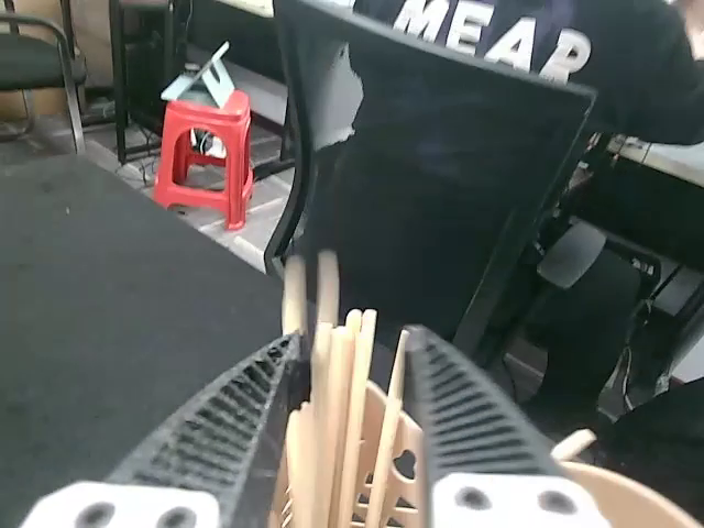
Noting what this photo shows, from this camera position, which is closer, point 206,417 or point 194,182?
point 206,417

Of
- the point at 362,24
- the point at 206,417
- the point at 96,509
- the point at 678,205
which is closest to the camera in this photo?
the point at 96,509

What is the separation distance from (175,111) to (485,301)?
1.131 m

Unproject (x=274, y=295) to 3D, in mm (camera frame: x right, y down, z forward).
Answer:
(-64, 34, 447)

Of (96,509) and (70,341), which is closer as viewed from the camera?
(96,509)

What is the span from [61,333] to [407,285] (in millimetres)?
470

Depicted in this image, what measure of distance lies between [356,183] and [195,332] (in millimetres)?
378

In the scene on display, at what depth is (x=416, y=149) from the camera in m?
0.620

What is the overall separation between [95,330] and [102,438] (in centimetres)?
9.3

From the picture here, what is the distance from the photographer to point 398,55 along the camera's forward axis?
0.558m

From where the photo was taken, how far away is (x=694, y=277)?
1315 millimetres

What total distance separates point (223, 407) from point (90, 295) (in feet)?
1.170

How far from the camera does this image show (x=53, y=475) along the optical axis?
29.3 cm

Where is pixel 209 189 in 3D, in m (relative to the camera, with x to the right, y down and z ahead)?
(-0.466, -0.232, 1.711)

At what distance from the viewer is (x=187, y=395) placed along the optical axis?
35.2cm

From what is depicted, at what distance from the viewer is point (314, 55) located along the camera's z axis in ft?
2.209

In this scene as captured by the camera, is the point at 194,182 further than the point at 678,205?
Yes

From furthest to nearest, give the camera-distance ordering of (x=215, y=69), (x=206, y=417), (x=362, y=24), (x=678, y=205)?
1. (x=215, y=69)
2. (x=678, y=205)
3. (x=362, y=24)
4. (x=206, y=417)

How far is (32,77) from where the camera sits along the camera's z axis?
141.3 centimetres

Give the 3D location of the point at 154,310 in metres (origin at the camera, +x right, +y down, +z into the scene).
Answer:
(-0.154, 0.043, 0.405)

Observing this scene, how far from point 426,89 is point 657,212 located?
100.8 centimetres

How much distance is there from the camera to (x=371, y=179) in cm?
68.8

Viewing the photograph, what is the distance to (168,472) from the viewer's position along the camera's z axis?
0.082m
